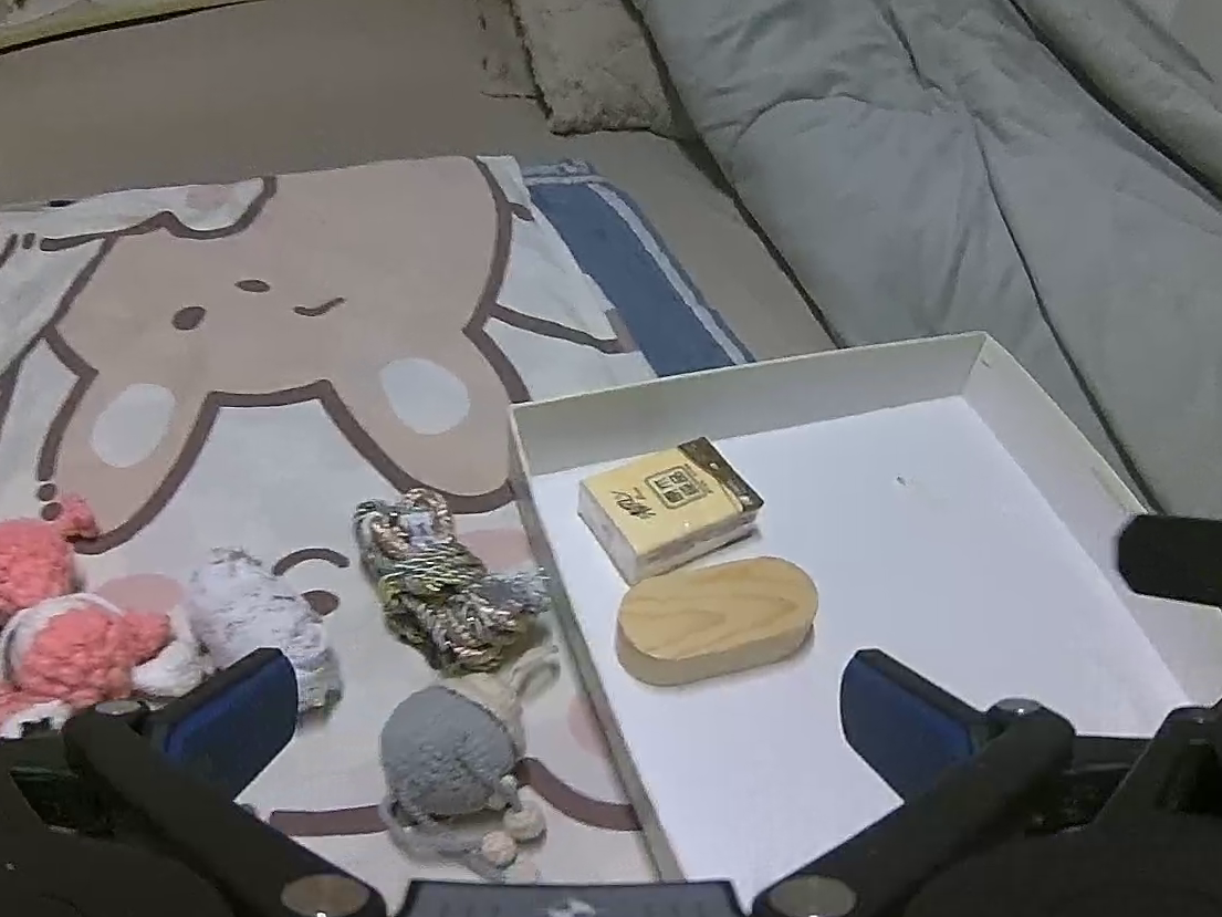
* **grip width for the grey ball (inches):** 1.9
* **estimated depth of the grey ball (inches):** 11.0
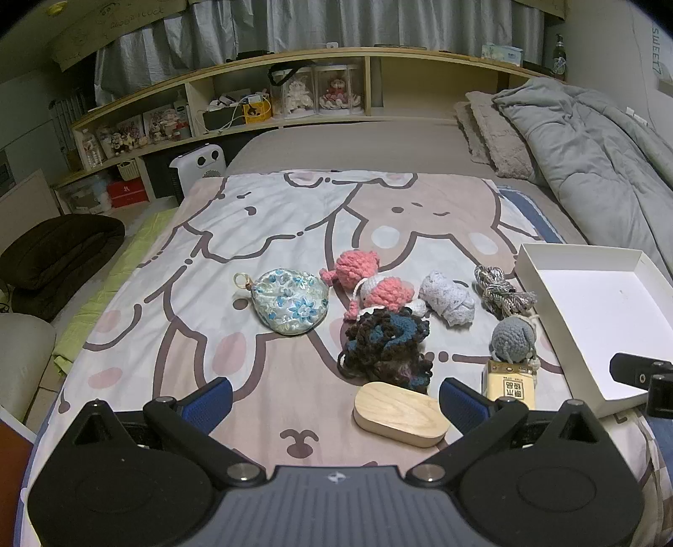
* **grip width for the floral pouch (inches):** 3.5
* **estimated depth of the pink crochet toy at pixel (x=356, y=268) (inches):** 15.1
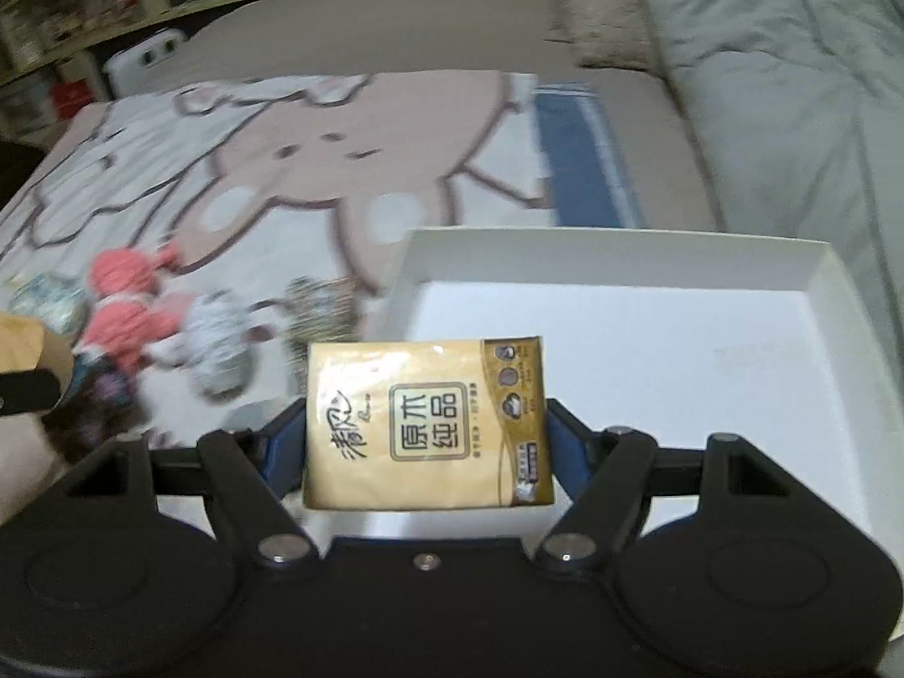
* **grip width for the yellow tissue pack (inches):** 1.8
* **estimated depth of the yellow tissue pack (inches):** 4.9
